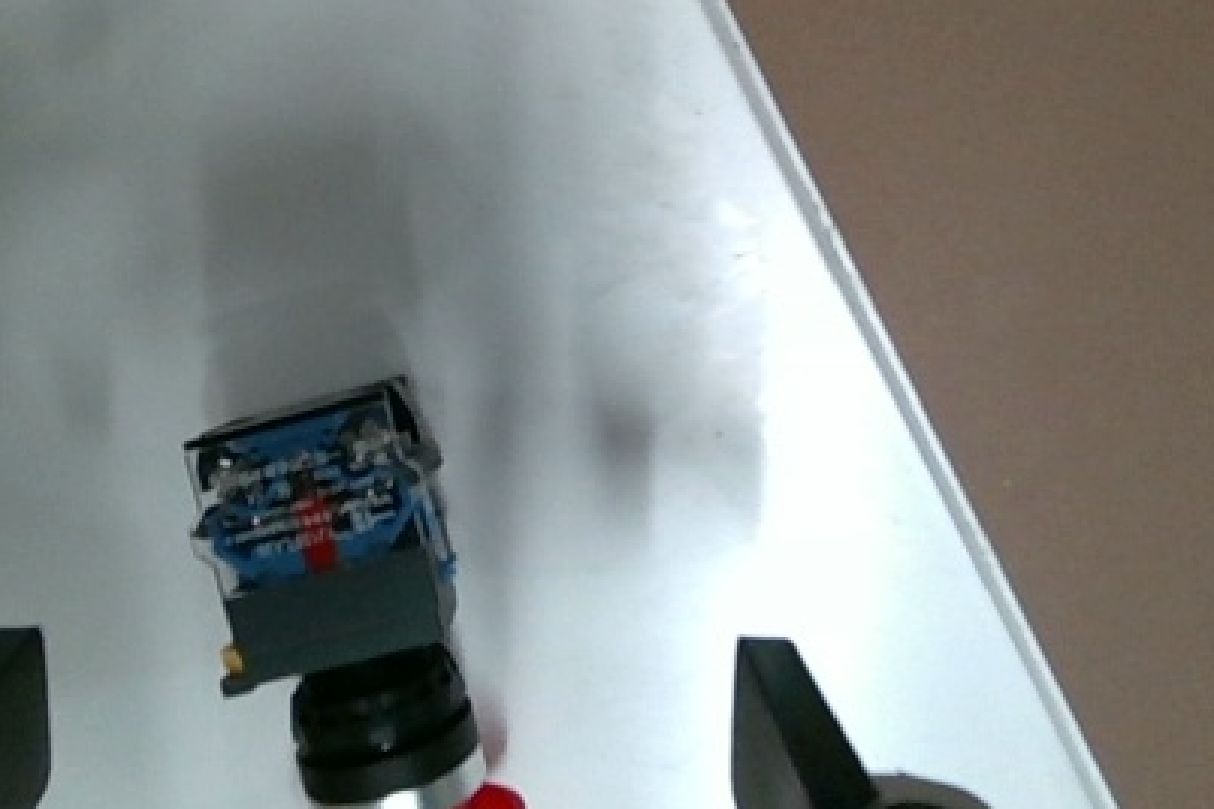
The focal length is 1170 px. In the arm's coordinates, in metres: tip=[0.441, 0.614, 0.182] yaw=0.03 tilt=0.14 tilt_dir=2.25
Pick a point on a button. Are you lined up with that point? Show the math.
Button: pixel (336, 659)
Going straight down, the gripper lands at: (417, 623)
Offset right in the picture: about -0.013 m
Offset up in the picture: about -0.006 m
Picture right, in the arm's axes = (cos(yaw), sin(yaw)) = (cos(0.03), sin(0.03)) = (1.000, 0.030)
Picture up, in the arm's axes = (-sin(yaw), cos(yaw)) = (-0.030, 1.000)
Move = offset right * picture right + offset up * picture up = -0.013 * (1.000, 0.030) + (-0.006) * (-0.030, 1.000) = (-0.013, -0.006) m
Target = tip + move = (0.441, 0.614) + (-0.013, -0.006) = (0.428, 0.608) m
Distance to move = sqrt((-0.013)^2 + (-0.006)^2) = 0.014 m
Lined up (within 0.02 m)? 0.014 < 0.02, so yes
